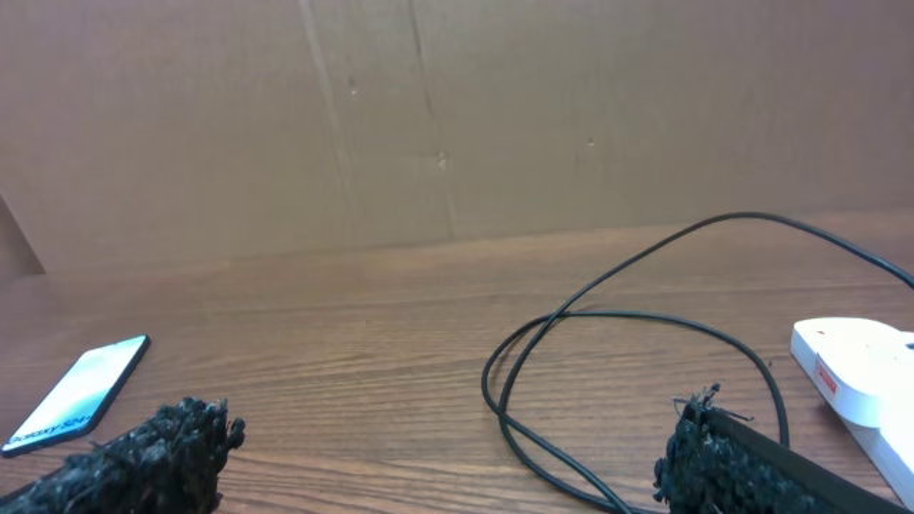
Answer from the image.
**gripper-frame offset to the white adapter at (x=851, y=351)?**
Move the gripper 24.3 cm right, 10.0 cm down and 16.1 cm forward.

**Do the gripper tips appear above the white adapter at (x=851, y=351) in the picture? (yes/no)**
No.

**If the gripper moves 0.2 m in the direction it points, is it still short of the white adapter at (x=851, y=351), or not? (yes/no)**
No.

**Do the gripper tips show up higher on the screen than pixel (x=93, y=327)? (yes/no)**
No.

